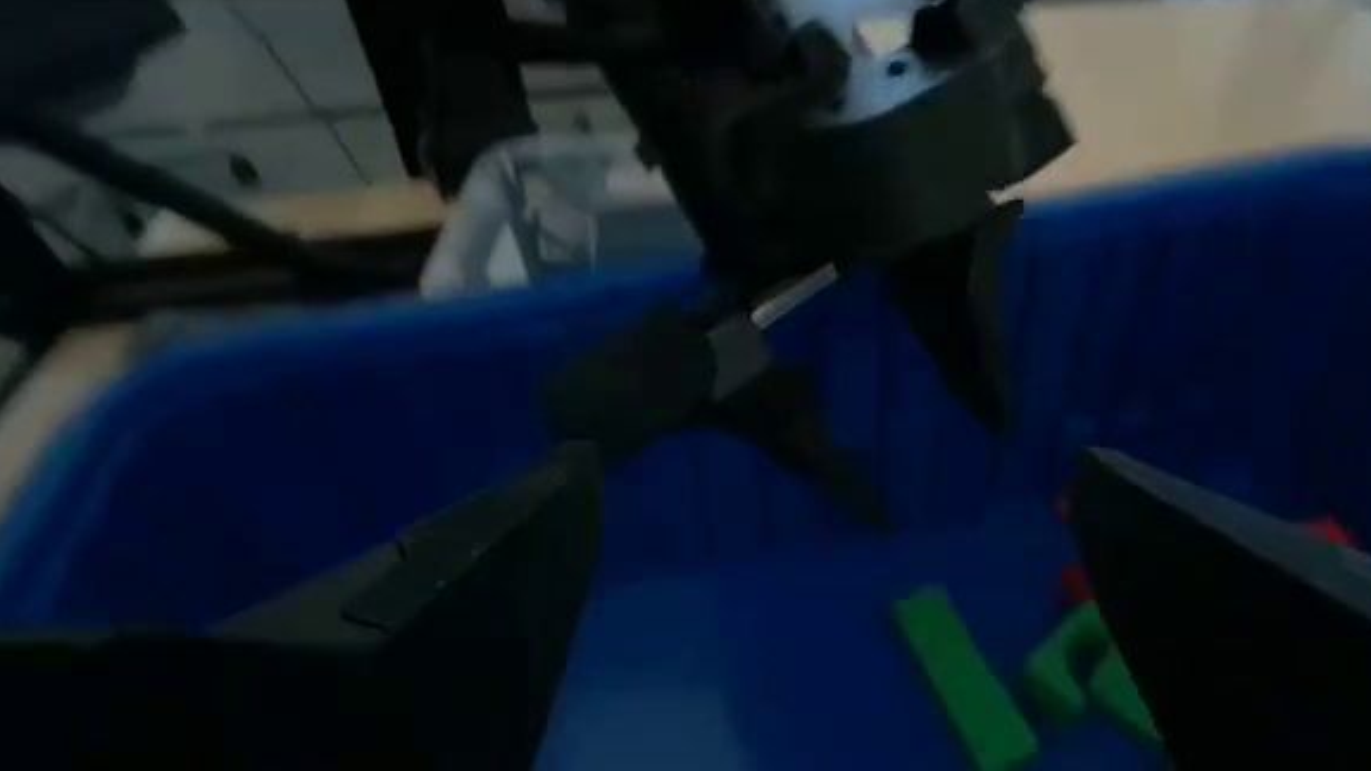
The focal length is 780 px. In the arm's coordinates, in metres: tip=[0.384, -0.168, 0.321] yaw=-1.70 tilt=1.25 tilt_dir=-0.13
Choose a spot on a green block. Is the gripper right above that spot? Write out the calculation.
Green block: at (991, 726)
Where the gripper would land: below the picture
Error right in the picture: about 0.092 m
Error up in the picture: about 0.091 m
Picture right, in the arm's axes = (cos(yaw), sin(yaw)) = (cos(-1.70), sin(-1.70)) = (-0.129, -0.992)
Picture up, in the arm's axes = (-sin(yaw), cos(yaw)) = (0.992, -0.129)
Move = error right * picture right + error up * picture up = 0.092 * (-0.129, -0.992) + 0.091 * (0.992, -0.129) = (0.078, -0.103) m
New position = tip + move = (0.384, -0.168) + (0.078, -0.103) = (0.462, -0.271) m
Distance to move = sqrt(0.078^2 + (-0.103)^2) = 0.129 m
Lined up (within 0.02 m)? 0.129 >= 0.02, so no
